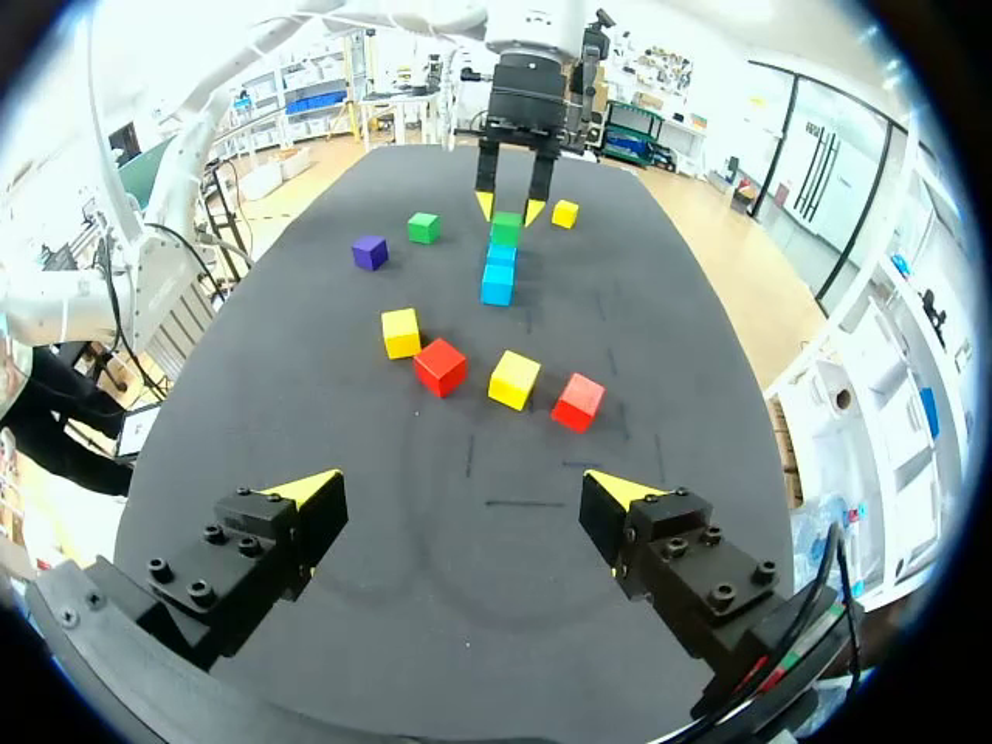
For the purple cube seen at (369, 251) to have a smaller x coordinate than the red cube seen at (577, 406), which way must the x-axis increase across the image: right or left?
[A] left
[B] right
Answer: [B] right
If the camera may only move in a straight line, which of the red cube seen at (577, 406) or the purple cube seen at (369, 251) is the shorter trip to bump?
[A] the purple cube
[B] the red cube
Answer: [B] the red cube
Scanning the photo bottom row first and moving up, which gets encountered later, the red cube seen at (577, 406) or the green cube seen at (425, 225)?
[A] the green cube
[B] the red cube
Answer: [A] the green cube
